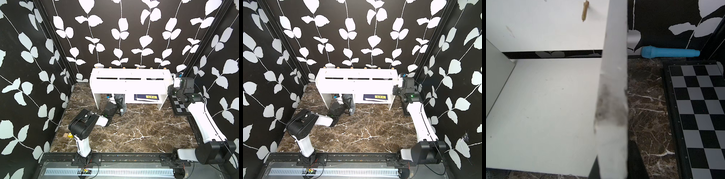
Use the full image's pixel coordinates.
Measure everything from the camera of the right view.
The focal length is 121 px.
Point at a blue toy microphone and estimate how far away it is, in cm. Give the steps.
Position in the image: (669, 53)
Endpoints: (641, 52), (700, 52)
Span in the image = 700 - 641 = 59 px
Physical span ≈ 23.3 cm
Depth = focal length * physical span / span in the image = 121 * 23.3 / 59 = 47.8 cm
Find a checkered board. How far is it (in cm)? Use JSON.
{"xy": [707, 115], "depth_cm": 33.4}
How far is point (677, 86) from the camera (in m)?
0.383
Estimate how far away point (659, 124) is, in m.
0.373
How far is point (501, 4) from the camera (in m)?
0.131
